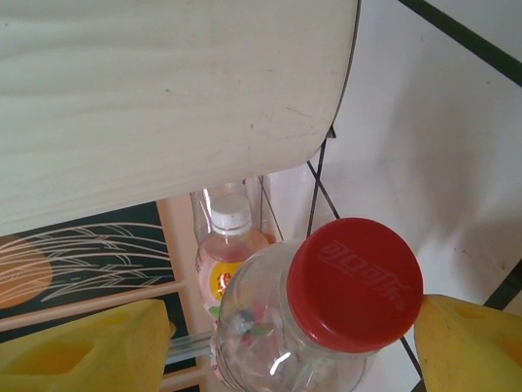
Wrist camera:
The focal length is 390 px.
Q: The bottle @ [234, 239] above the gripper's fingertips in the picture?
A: yes
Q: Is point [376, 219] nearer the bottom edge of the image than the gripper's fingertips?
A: no
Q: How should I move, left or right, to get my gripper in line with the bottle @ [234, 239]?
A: left
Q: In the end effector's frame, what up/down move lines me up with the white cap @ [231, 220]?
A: 81 millimeters down
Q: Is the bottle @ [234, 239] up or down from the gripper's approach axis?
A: down
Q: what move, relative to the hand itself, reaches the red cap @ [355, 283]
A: 14 millimeters to the right, 14 millimeters up, 4 millimeters back
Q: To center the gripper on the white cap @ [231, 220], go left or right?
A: left
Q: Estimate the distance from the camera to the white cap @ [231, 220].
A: 280 millimeters
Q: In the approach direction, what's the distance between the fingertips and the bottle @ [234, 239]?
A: 170 millimeters
